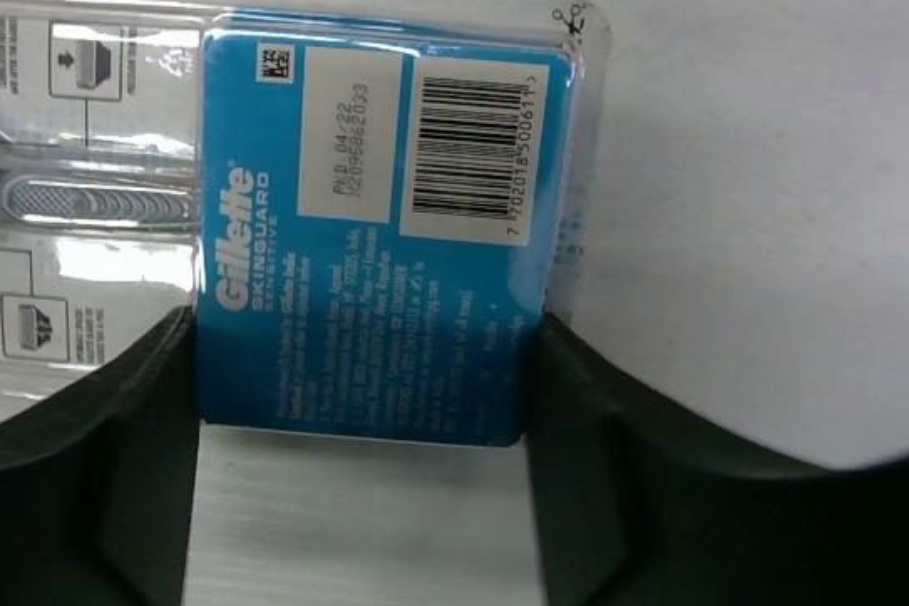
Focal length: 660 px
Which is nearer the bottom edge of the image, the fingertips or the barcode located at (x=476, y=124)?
the fingertips

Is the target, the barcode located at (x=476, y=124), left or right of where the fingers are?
right

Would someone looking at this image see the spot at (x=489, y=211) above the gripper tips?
yes

